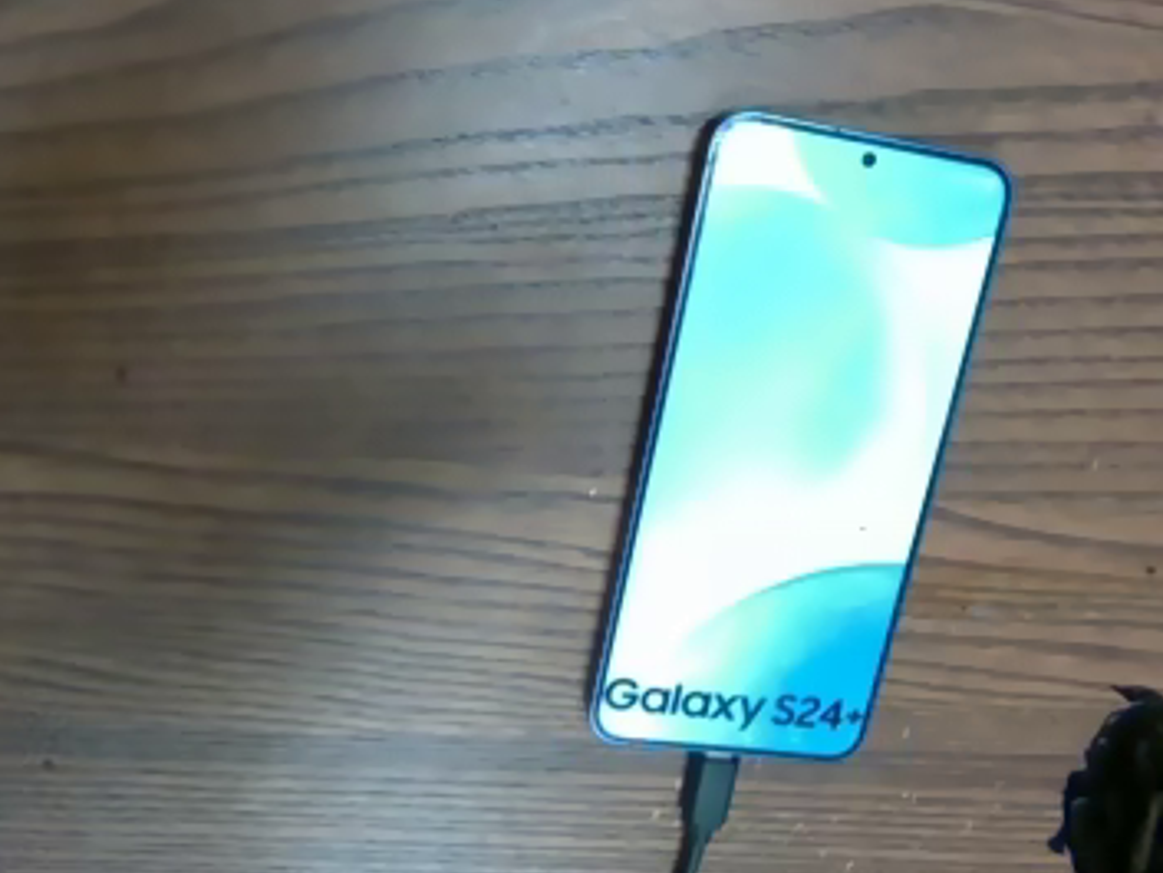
width of the phone in scene: 0.07m
the phone len: 0.16m
distance camera to the phone: 0.25m
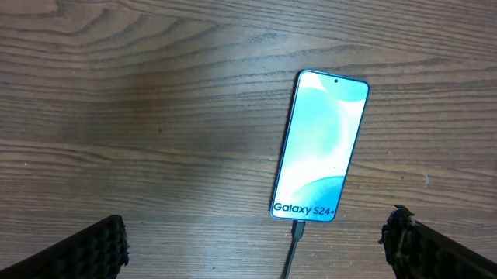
distance camera to the phone: 0.25m
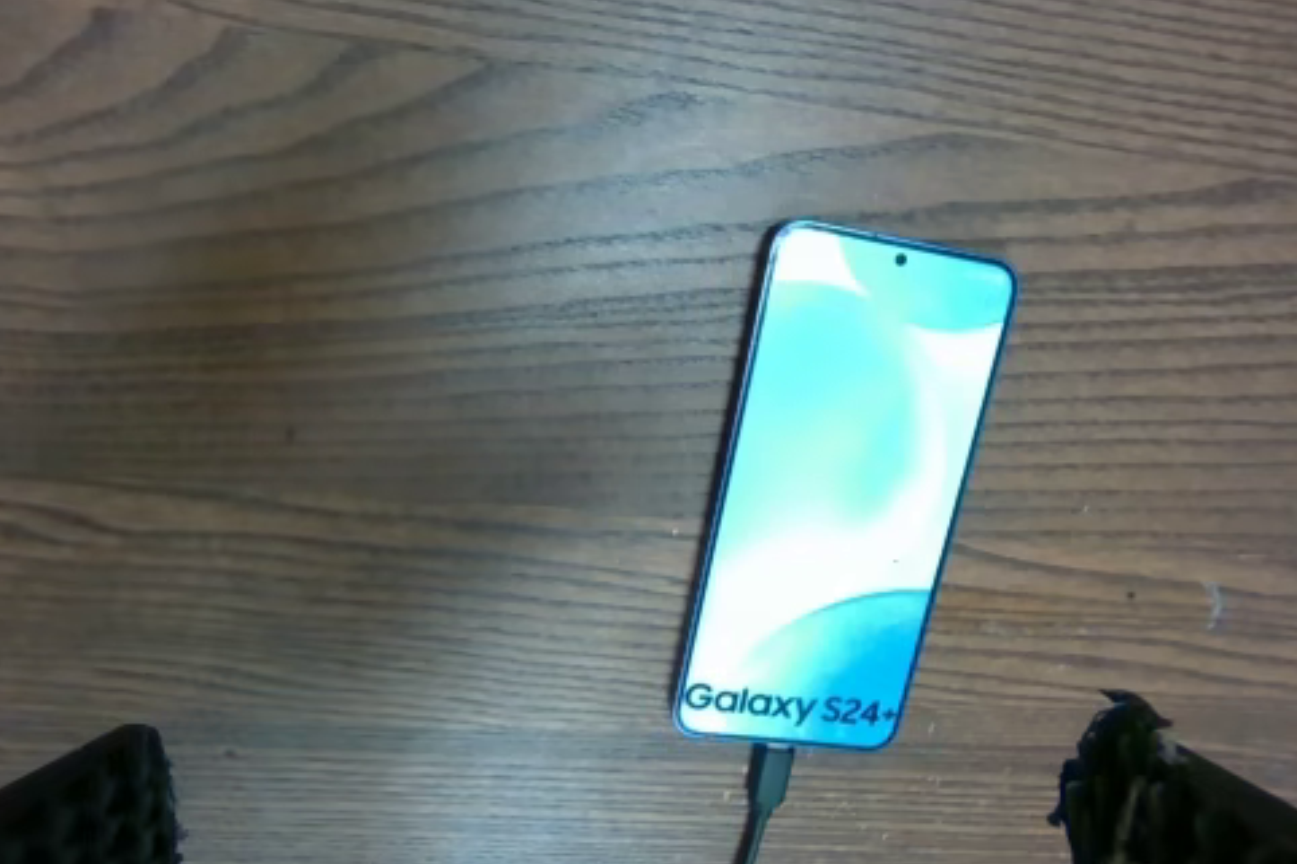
distance camera to the phone: 0.25m
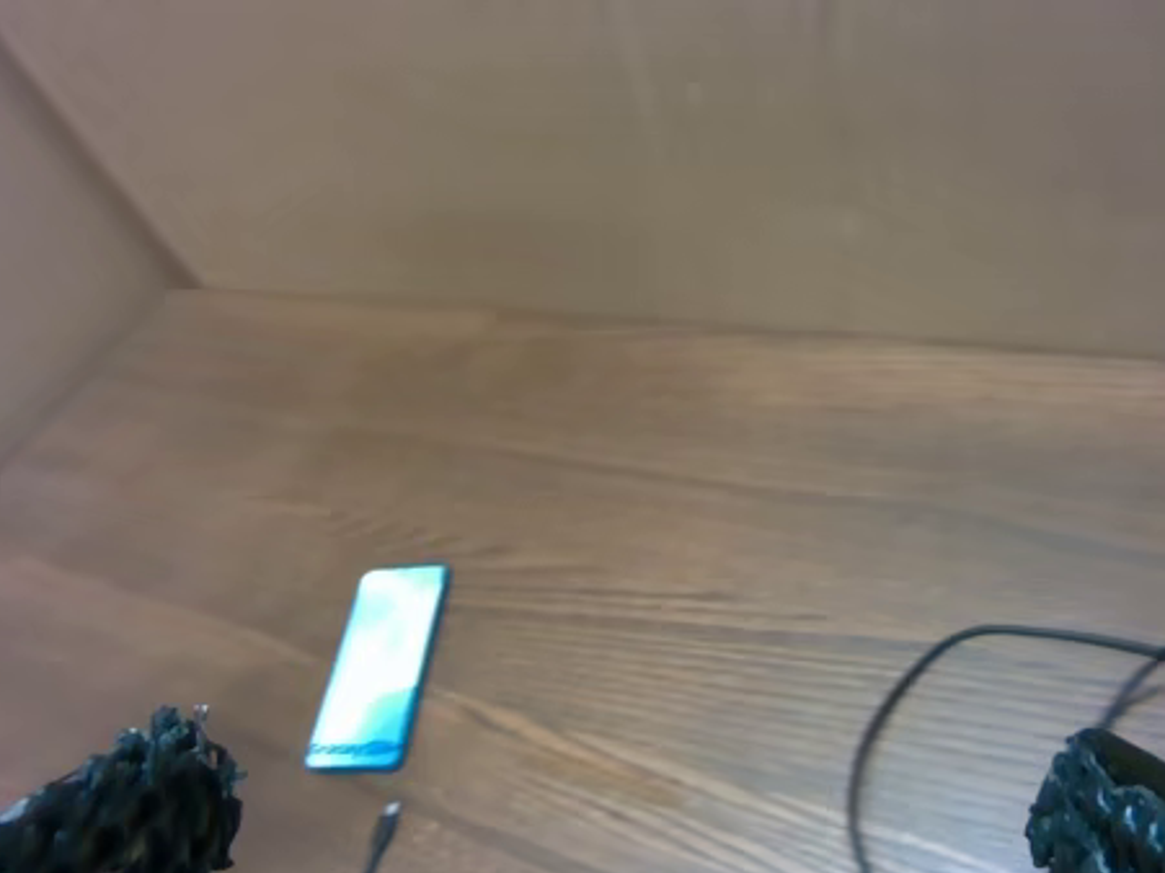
distance camera to the phone: 0.59m
